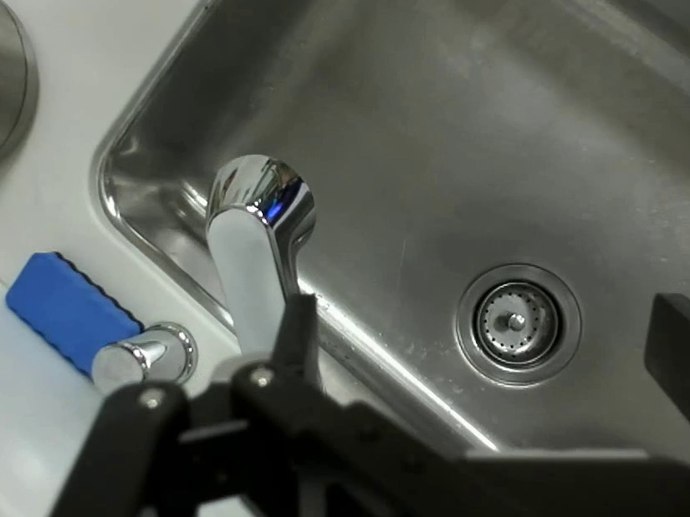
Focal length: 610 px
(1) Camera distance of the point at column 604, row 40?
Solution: That's 53.8 centimetres.
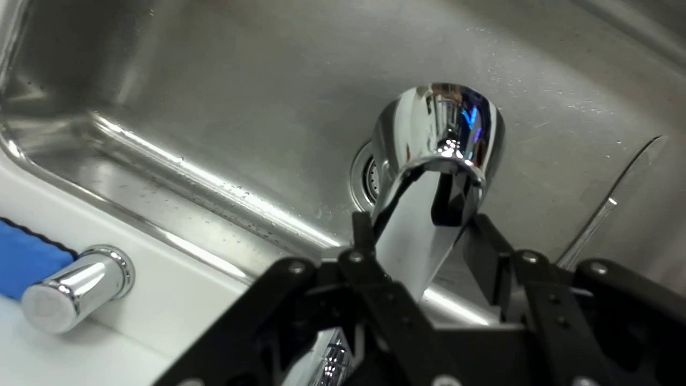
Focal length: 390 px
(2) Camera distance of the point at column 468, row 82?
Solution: That's 45.4 centimetres.
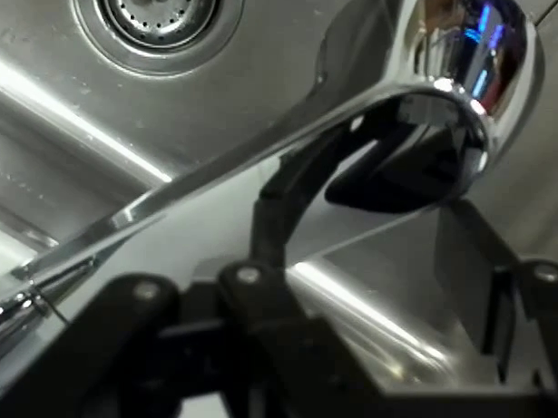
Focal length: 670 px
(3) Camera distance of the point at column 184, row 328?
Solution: That's 11.6 centimetres.
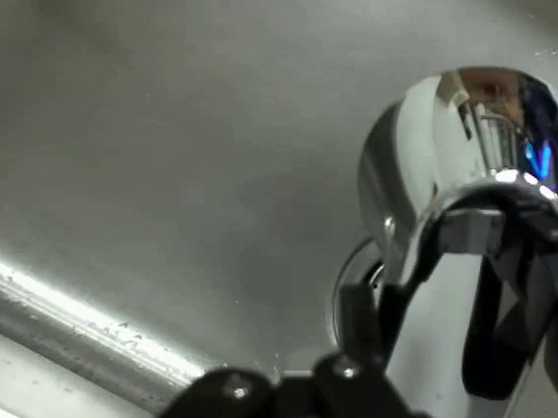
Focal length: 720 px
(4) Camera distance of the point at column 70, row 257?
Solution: That's 47.5 centimetres.
